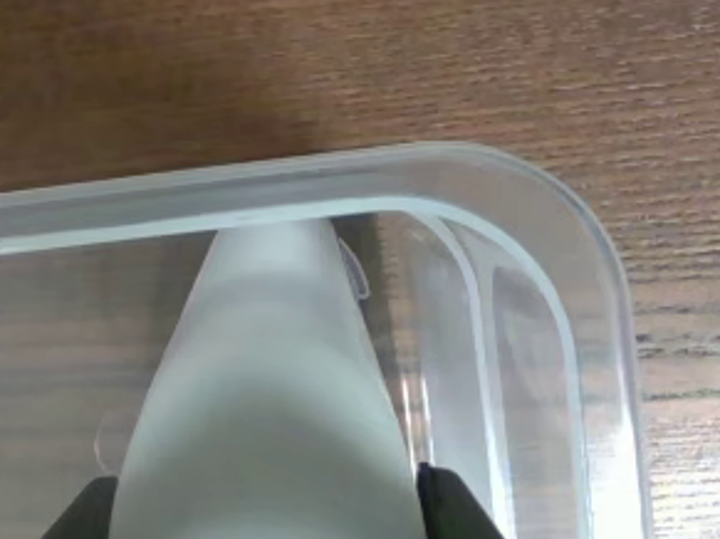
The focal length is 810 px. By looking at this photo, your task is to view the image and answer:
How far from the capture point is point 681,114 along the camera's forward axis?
186 millimetres

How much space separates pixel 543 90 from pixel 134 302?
103 mm

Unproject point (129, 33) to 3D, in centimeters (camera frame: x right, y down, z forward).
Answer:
(-5.1, -5.2, 17.0)

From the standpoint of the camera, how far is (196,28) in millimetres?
171

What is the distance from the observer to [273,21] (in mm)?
173

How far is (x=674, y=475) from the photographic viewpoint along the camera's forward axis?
0.670 ft

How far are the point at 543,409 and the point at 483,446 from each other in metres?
0.016

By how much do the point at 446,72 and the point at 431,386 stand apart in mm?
70

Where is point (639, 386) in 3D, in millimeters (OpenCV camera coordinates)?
(63, 26, 197)

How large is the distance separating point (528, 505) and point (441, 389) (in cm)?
3.3

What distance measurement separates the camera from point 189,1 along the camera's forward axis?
0.170 m

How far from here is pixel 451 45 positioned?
0.178 m

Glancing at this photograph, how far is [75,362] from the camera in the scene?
0.604ft

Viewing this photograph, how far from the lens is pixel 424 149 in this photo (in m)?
0.177

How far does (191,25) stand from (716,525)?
17.0cm

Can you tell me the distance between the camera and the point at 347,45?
17.6 cm

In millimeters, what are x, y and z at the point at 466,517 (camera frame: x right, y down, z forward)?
(10, 24, 83)

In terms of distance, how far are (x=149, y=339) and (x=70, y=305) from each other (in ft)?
0.067
